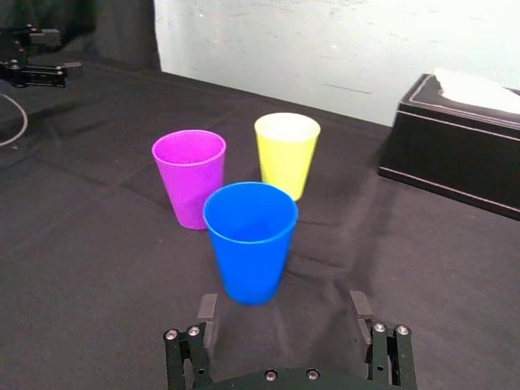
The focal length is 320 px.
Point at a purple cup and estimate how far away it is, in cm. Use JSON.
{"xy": [188, 174], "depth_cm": 26.5}
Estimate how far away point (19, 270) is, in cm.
27.5
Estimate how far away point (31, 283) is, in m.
0.26
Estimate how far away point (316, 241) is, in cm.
31.1
